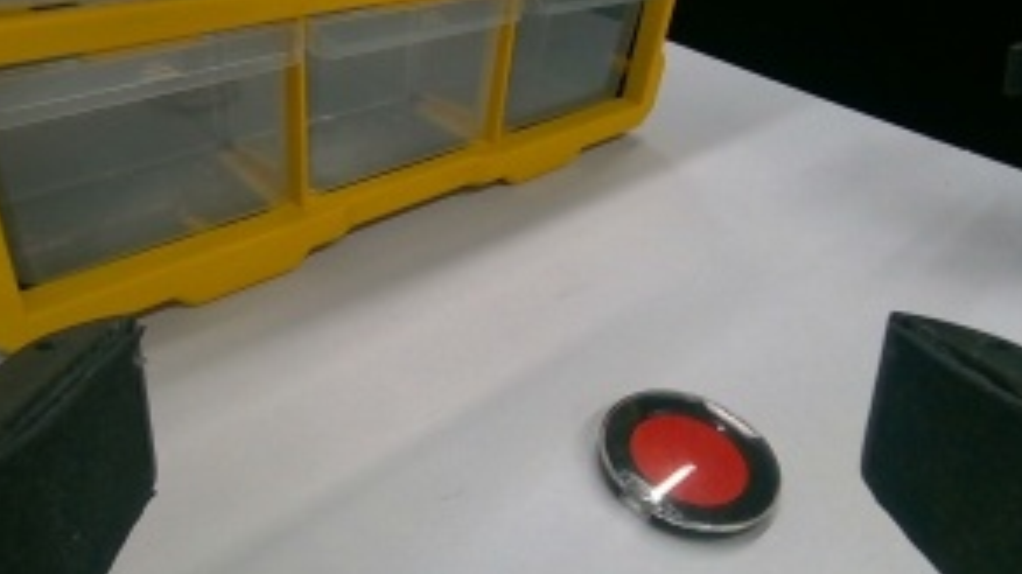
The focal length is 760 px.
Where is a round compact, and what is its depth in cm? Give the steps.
Position in the image: (687, 460)
Edge pixels: (603, 463), (775, 463)
Apparent span = 775 - 603 = 172 px
Real span: about 6.0 cm
Distance from the camera = focal length * real span / apparent span = 760 * 6.0 / 172 = 26.5 cm
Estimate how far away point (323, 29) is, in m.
0.29
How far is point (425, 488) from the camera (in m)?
0.25
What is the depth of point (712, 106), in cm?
54.3
